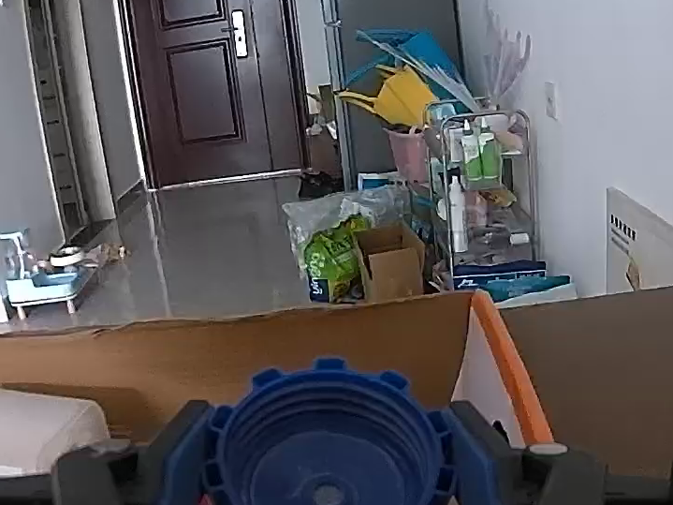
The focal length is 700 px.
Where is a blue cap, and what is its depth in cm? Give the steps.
Pixel: (329, 474)
Edges: (207, 442), (447, 502)
Size in pixels = √((447 − 207)² + (502 − 442)²) = 247 px
True size ≈ 4.5 cm
Distance from the camera = focal length × true size / size in pixels = 700 × 4.5 / 247 = 12.8 cm
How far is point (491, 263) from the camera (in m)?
1.933
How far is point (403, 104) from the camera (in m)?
2.473
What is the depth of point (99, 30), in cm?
402.1
